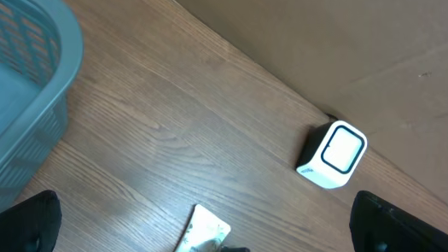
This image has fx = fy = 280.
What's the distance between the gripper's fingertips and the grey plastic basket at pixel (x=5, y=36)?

I'd put it at 382 mm.

